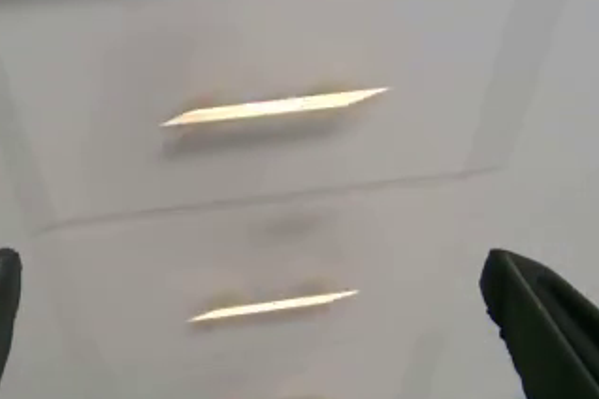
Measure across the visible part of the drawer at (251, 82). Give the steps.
True size ≈ 37.3 cm
Edge pixels: (12, 103), (494, 61)
Size in the image = √((494 - 12)² + (103 - 61)²) = 484 px
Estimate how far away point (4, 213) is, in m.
0.52
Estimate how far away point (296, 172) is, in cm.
53.6
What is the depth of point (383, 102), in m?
0.50
